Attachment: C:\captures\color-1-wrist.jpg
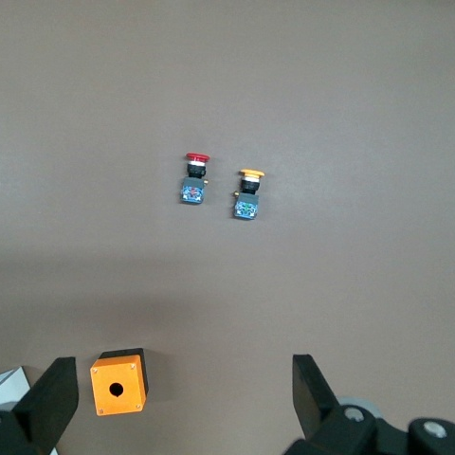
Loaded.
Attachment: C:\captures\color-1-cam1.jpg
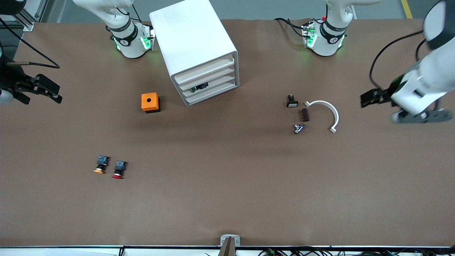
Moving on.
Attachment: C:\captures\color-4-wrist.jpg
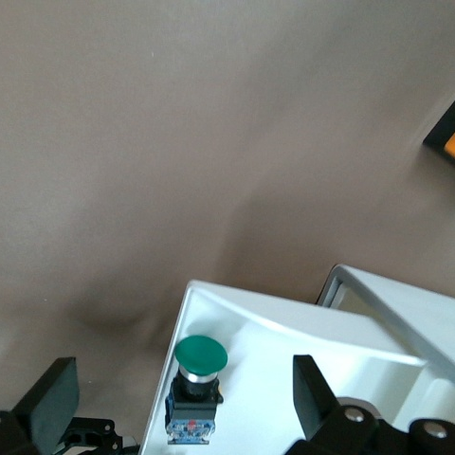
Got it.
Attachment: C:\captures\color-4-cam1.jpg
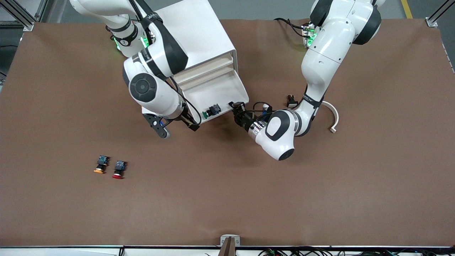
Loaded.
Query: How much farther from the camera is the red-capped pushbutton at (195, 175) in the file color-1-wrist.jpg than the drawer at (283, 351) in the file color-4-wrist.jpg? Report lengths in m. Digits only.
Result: 0.302
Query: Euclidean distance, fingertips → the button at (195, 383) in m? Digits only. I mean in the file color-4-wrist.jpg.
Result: 0.093
